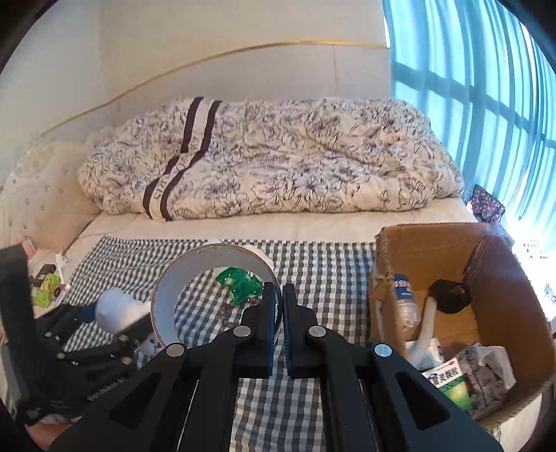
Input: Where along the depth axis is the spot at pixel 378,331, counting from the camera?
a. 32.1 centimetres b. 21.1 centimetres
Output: b
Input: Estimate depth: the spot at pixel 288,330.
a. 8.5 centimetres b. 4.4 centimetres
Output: a
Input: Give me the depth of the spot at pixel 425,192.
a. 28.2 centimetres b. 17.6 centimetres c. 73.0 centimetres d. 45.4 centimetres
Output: d
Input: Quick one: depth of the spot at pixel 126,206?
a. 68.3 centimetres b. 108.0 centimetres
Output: a
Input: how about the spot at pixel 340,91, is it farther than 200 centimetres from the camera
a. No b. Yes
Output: a
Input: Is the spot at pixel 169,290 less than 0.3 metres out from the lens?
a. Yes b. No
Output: a
